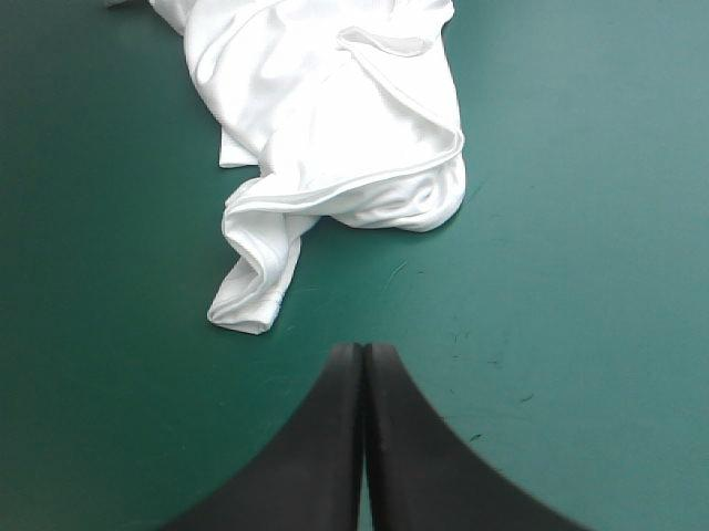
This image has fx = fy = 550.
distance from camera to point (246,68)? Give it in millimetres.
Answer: 480 millimetres.
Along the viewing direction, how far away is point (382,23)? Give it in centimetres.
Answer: 53 centimetres.
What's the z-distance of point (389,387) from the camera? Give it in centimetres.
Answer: 10 centimetres.
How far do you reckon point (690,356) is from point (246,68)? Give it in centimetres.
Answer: 39 centimetres.
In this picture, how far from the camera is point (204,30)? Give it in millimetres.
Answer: 516 millimetres.
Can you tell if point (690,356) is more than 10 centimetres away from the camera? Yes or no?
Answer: Yes.
